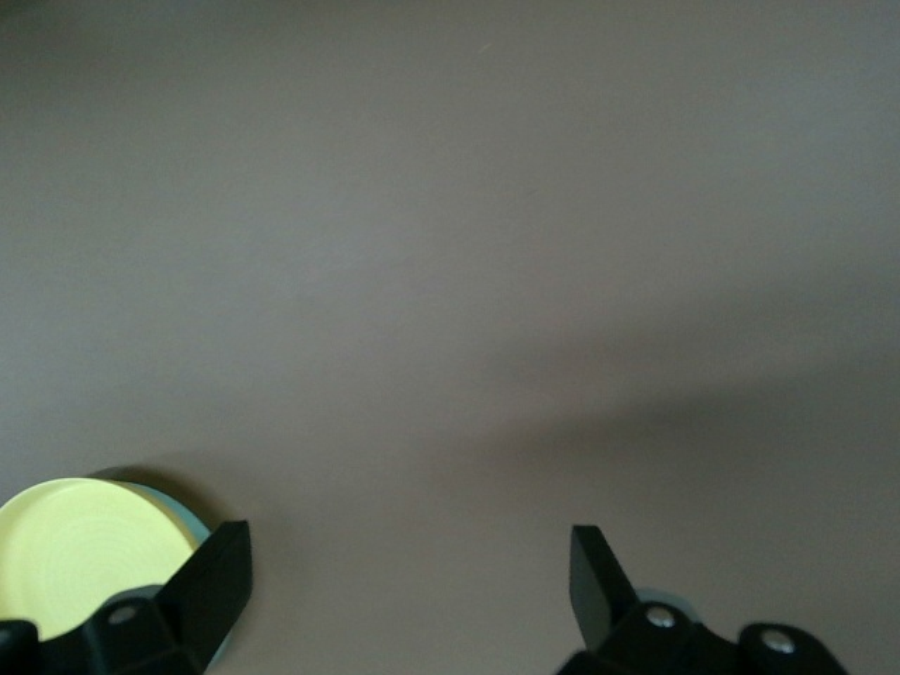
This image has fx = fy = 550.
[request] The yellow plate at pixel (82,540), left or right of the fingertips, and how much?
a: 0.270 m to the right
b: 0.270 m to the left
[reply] b
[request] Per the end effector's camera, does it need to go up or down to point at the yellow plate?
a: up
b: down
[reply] b
